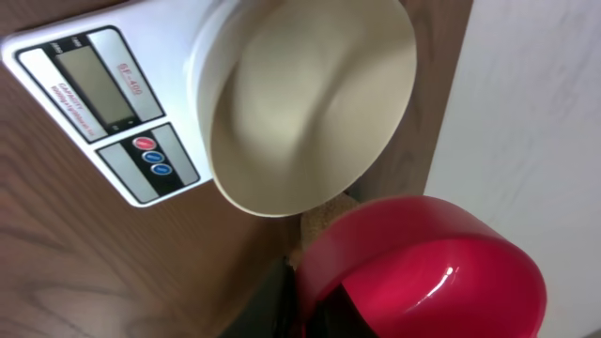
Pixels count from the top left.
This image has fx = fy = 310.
Who's farther from the camera here, the spot at (585,295) or the scale at (150,42)?
Answer:
The spot at (585,295)
What's the distance to the grey display at (86,88) from the camera position?
Answer:
~190 mm
checking depth order, the spot at (192,151) or the spot at (469,292) nearer the camera?
Answer:
The spot at (469,292)
